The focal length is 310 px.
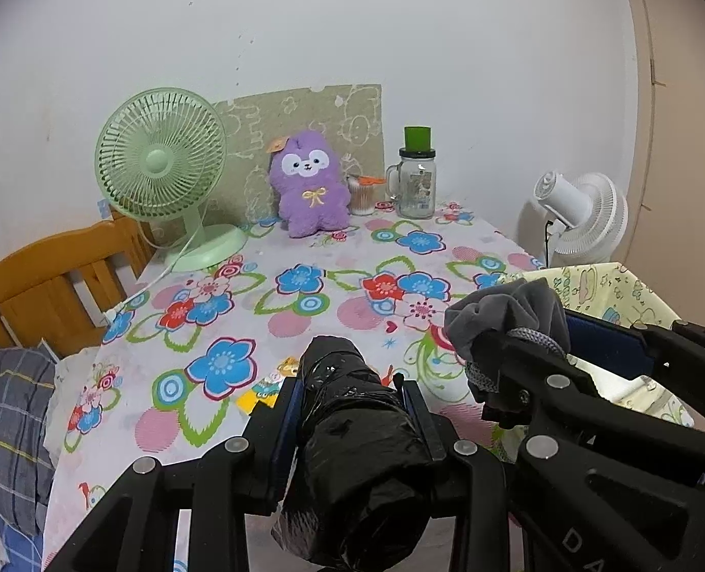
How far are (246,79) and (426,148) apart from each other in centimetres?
39.2

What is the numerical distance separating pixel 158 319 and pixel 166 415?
18.8 cm

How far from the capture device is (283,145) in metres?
0.576

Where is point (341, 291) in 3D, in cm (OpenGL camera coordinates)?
(-1.5, -0.7, -42.3)

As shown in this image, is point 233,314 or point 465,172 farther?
point 465,172

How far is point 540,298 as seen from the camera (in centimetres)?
11.2

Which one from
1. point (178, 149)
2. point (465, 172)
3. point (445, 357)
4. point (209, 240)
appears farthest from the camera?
point (465, 172)

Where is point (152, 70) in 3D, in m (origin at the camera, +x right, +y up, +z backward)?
(-0.409, 0.459, -0.435)

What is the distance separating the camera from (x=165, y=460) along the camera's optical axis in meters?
0.216

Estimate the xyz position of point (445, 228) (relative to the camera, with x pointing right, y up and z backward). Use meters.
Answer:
(0.179, 0.112, -0.578)

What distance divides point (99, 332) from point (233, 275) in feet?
1.875

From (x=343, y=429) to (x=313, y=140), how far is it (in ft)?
2.057

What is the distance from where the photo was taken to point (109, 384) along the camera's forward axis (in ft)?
0.944

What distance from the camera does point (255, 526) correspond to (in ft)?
0.572

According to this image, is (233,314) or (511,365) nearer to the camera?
(511,365)

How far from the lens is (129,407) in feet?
0.866

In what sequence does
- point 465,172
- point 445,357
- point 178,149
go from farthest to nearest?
point 465,172 > point 178,149 > point 445,357

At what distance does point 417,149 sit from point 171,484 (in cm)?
61.1

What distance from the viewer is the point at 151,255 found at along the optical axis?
0.608 m

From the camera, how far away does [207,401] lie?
27.6cm

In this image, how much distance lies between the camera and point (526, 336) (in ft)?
0.326

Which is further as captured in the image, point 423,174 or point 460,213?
point 460,213

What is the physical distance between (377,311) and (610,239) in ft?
2.180
